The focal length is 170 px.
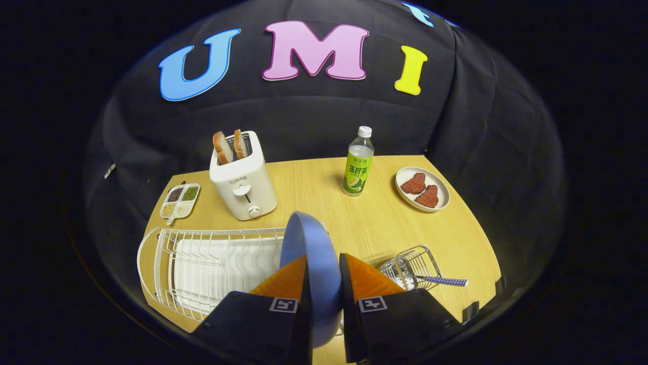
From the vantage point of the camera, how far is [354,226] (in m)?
0.38

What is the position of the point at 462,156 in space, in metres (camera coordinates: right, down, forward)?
(0.750, -0.209, 0.684)

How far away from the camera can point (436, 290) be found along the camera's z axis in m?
0.24

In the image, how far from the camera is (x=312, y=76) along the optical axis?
0.40 metres

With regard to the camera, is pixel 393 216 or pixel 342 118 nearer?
pixel 393 216

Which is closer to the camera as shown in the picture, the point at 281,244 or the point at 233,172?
the point at 233,172

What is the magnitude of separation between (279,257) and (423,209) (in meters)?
0.39

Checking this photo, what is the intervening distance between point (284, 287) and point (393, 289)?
0.07 metres

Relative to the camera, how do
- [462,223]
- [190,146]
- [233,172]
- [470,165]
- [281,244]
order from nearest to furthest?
[233,172]
[281,244]
[462,223]
[190,146]
[470,165]

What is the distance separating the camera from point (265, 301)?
0.203 feet

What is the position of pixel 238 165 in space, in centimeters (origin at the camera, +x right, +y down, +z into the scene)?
(-16.9, -5.3, 27.5)

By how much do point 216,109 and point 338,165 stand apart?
1.559 ft

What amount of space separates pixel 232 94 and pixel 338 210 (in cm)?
51.3

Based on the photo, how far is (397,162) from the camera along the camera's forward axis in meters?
0.60

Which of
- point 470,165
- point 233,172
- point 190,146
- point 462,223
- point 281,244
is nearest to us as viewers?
point 233,172

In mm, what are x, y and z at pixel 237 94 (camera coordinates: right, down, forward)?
(-279, -332, 367)

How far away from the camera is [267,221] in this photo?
0.38 m

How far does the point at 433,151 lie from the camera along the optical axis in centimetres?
84.2

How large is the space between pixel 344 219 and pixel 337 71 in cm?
51.7

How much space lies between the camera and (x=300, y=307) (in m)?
0.06

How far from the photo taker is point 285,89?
0.41m

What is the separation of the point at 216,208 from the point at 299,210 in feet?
0.78

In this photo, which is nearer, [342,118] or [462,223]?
[462,223]
